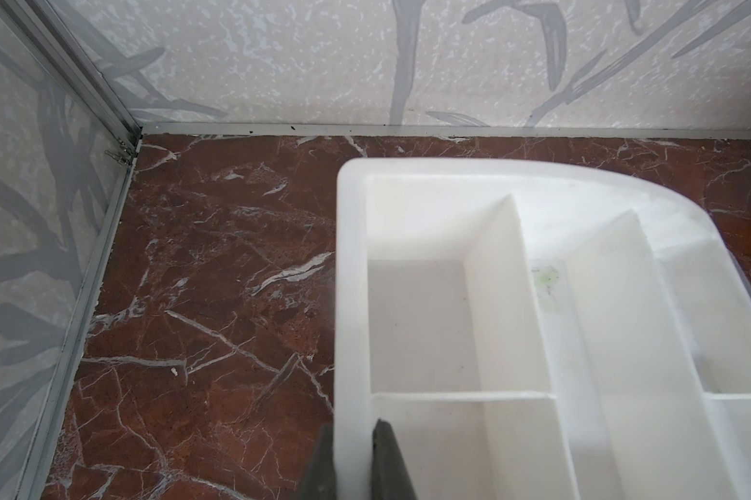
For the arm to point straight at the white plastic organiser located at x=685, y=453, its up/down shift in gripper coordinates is 4.5 cm down.
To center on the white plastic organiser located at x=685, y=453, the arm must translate right.
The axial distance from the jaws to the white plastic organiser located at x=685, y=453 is 2.5 cm.
